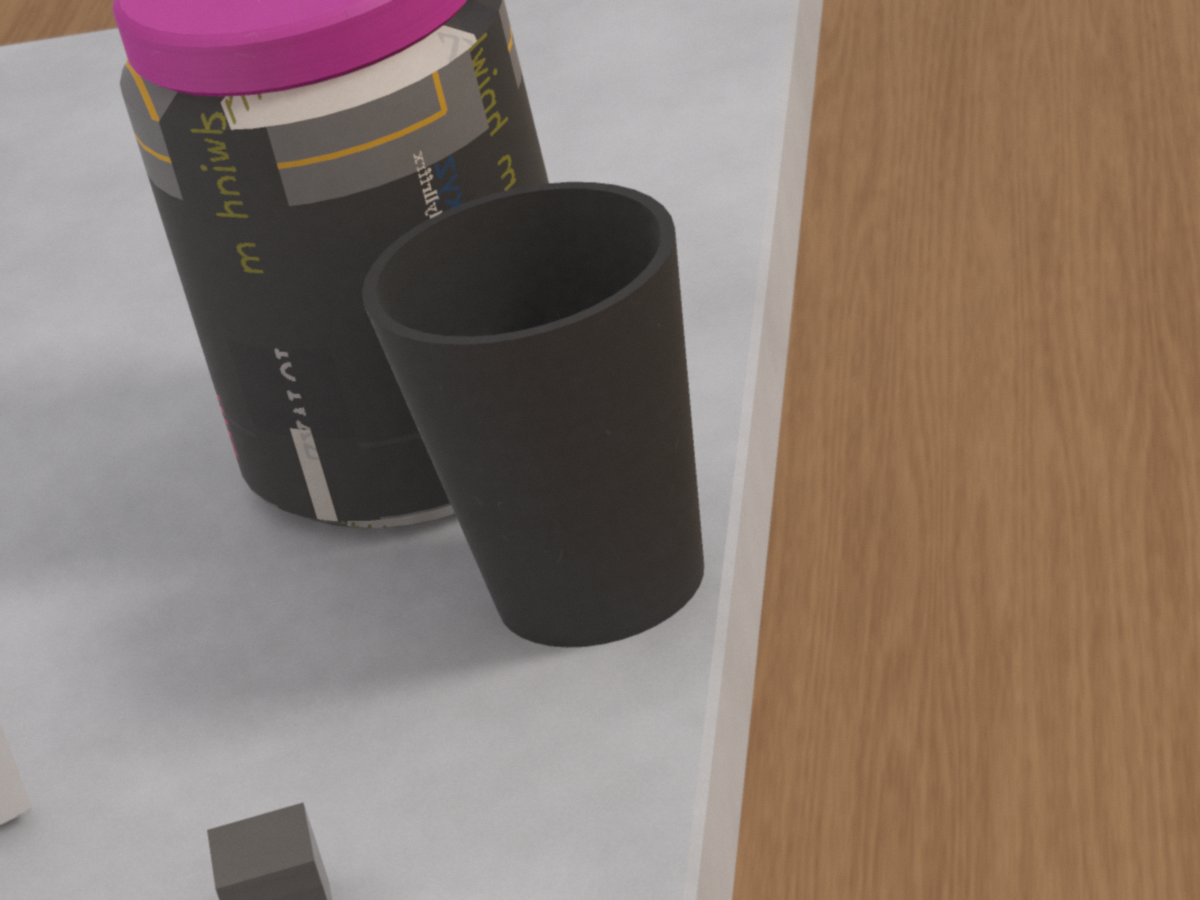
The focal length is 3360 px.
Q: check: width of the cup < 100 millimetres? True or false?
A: True
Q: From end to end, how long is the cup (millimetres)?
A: 99 millimetres
